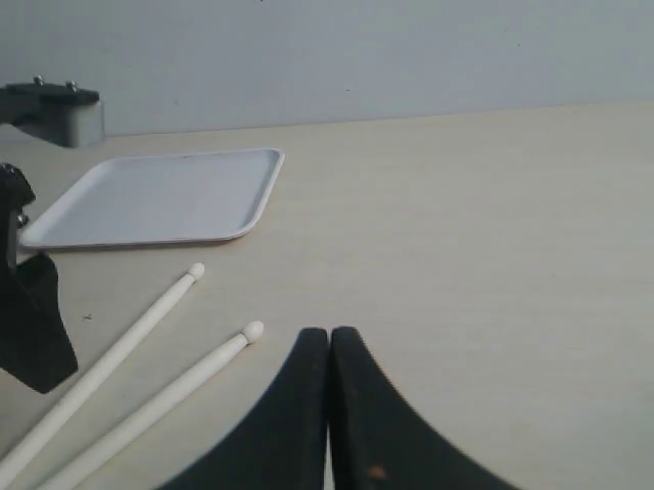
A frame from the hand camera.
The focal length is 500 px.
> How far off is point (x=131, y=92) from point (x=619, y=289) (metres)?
0.666
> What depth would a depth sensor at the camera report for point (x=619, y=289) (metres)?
0.370
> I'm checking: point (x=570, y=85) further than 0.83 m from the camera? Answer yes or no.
no
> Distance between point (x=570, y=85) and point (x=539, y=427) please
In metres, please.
0.478
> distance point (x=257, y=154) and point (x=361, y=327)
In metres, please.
0.339
